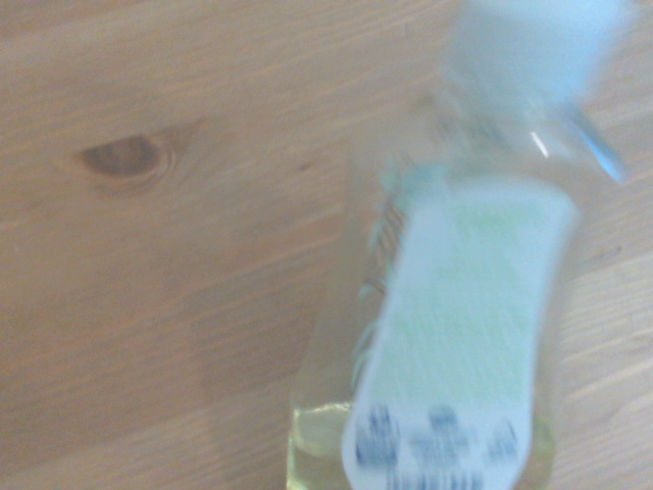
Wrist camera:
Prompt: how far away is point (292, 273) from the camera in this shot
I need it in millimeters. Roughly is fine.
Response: About 211 millimeters from the camera.

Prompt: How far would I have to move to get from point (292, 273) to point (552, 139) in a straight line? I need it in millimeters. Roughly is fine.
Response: I'd say 106 millimeters.

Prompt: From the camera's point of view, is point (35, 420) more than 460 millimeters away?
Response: No

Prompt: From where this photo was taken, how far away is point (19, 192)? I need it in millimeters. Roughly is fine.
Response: It's roughly 209 millimeters from the lens.

